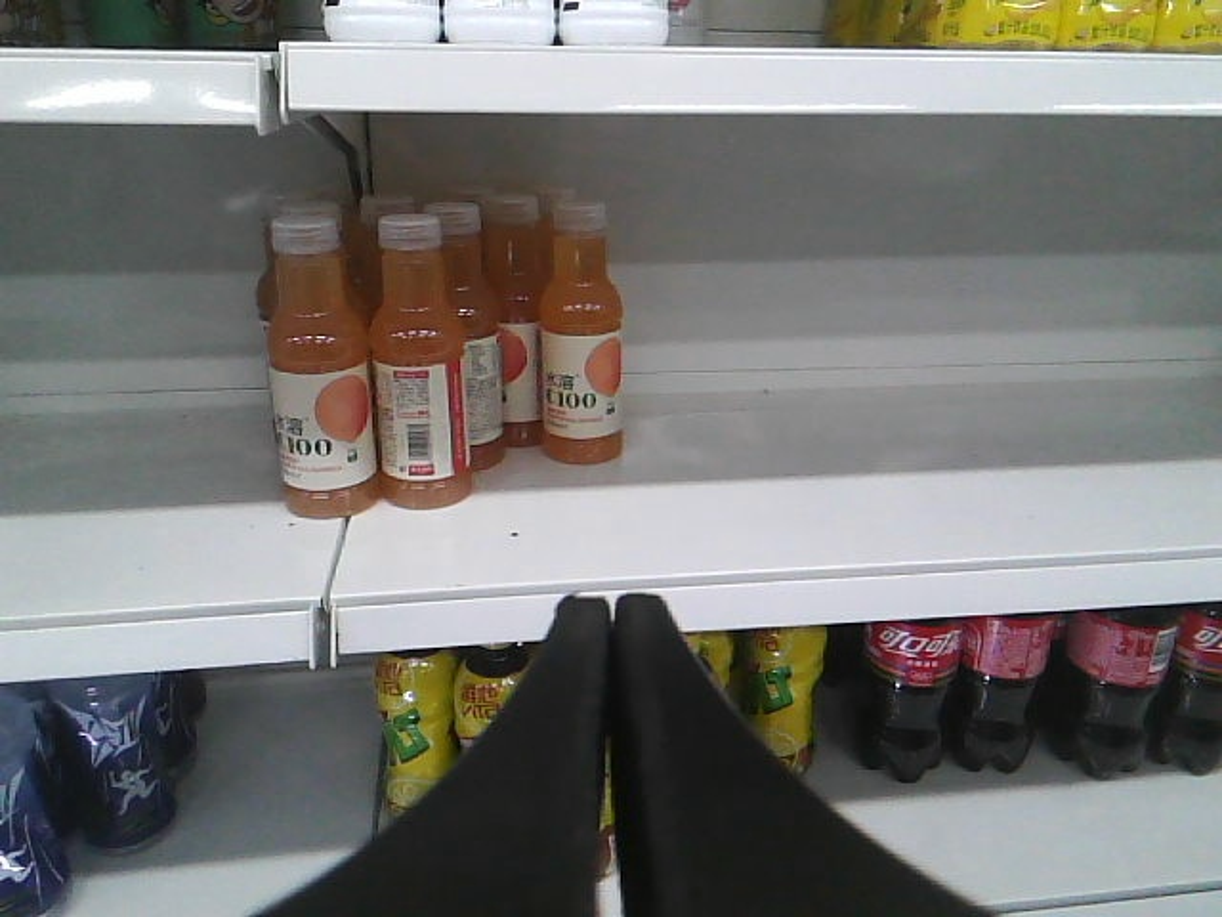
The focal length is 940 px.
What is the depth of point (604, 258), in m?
0.706
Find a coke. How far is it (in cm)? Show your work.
Location: (909, 654)
Edges: (867, 698), (941, 701)
Apparent size = √((941 - 867)² + (701 - 698)²) = 74 px
Real size ≈ 6.0 cm
Distance = focal length × real size / apparent size = 940 × 6.0 / 74 = 76.2 cm
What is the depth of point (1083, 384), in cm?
93.1
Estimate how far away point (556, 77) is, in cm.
44.9
